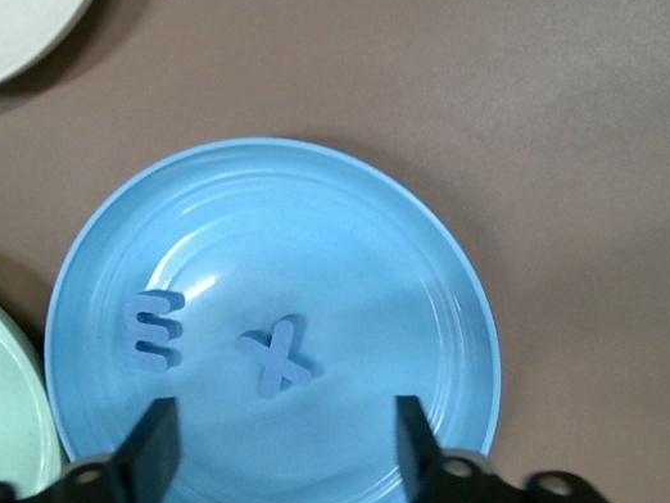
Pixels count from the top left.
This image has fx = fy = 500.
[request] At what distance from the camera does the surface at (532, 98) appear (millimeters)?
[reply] The camera is 210 mm from the surface at (532, 98).
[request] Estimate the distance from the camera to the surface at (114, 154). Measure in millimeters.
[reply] The camera is 230 mm from the surface at (114, 154).
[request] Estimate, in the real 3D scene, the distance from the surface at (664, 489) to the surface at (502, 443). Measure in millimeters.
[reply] Around 70 mm.
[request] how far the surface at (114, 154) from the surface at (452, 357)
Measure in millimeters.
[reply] Estimated: 178 mm.
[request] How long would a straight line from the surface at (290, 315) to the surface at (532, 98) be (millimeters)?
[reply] 138 mm or so.
